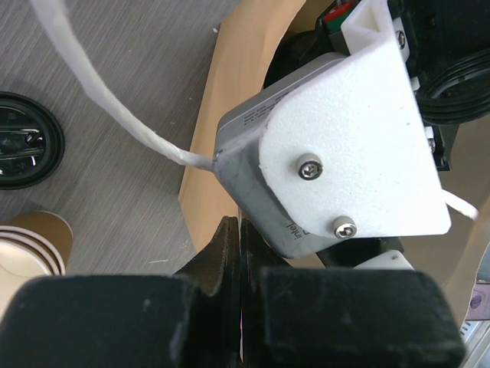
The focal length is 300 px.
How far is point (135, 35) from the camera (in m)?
0.314
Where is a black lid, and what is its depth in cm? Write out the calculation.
Position in the image: (31, 133)
Edge pixels: (32, 100), (32, 185)
Size in the image = 185 − 100 = 85 px
True size ≈ 7.9 cm
Distance from the camera = focal length × true size ÷ size in the image = 300 × 7.9 ÷ 85 = 27.9 cm
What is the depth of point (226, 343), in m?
0.067
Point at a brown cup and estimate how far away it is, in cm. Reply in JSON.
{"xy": [41, 225], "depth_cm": 27.0}
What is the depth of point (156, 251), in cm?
36.9
